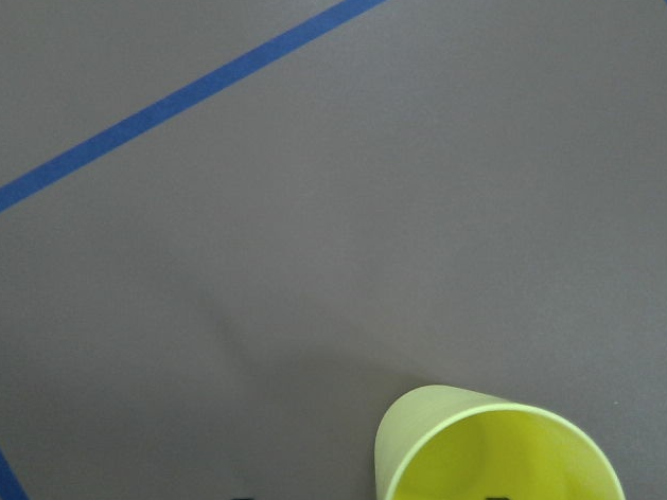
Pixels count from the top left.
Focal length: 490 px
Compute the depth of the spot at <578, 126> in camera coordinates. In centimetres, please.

24.3cm

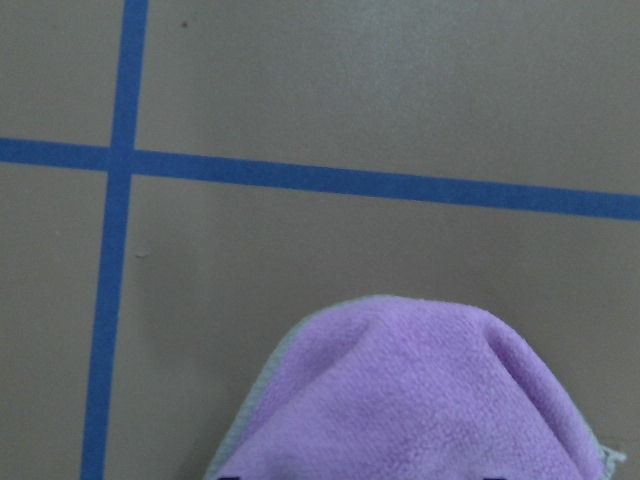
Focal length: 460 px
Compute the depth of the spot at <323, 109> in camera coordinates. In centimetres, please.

18.5cm

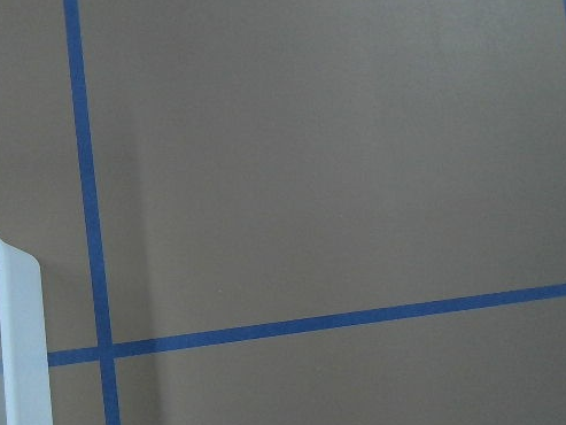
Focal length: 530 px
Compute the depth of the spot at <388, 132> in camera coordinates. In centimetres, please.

42.8cm

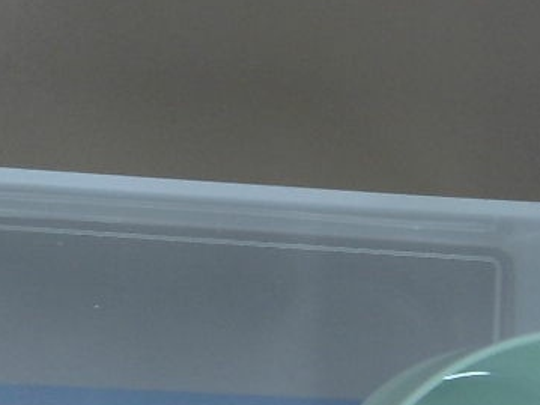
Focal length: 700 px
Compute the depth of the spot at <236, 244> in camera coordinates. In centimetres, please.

30.6cm

